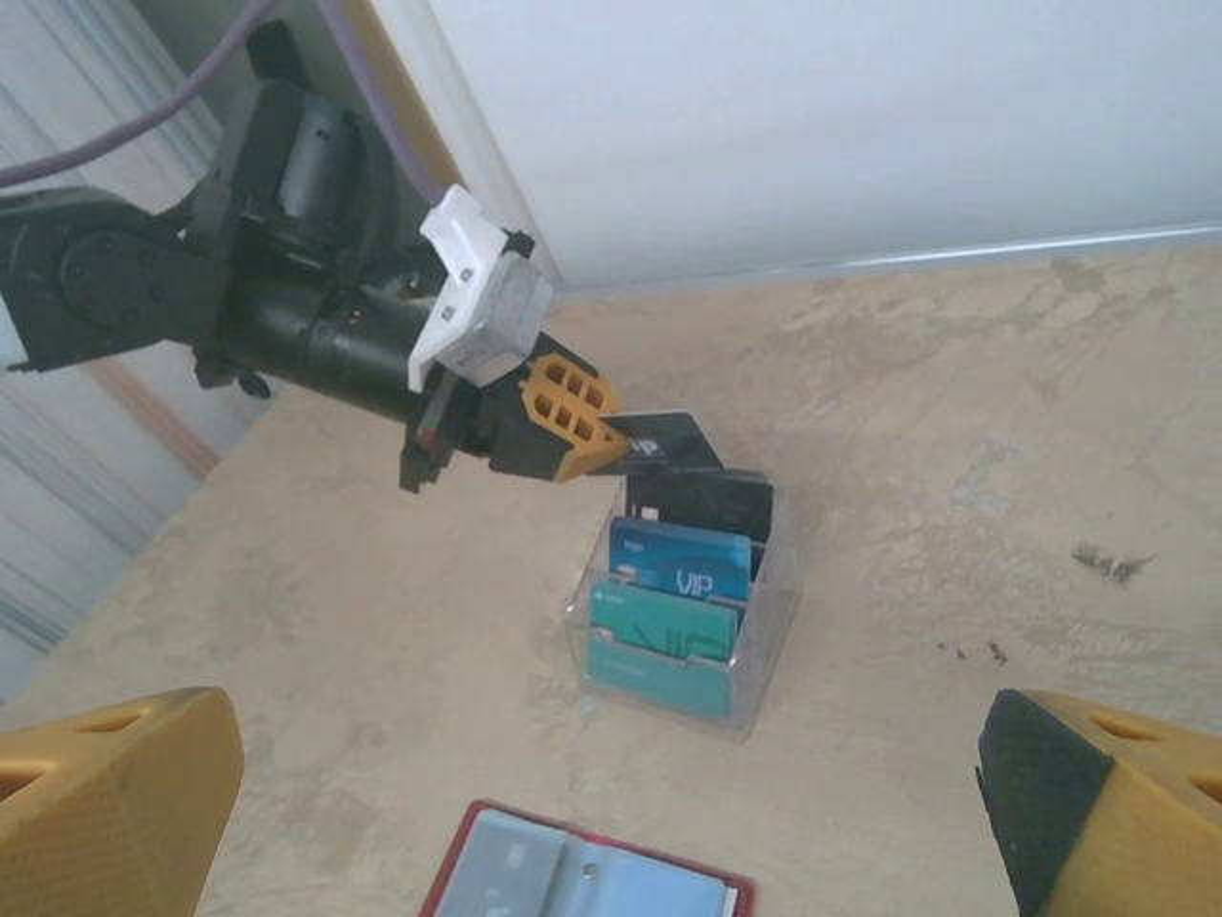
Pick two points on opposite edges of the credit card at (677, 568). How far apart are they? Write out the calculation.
Actual span: about 3.8 cm
Opposite edges: (673, 593), (685, 525)
Span in pixels = sqrt((685 - 673)^2 + (593 - 525)^2) = 69 px
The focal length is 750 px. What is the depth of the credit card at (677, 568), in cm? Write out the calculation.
Distance = focal length * actual span / span in pixels = 750 * 3.8 / 69 = 41.3 cm
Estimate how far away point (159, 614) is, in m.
0.647
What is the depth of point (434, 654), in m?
0.499
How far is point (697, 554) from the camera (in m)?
0.403
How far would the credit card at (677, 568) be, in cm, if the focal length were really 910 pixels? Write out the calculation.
Distance = focal length * actual span / span in pixels = 910 * 3.8 / 69 = 50.1 cm
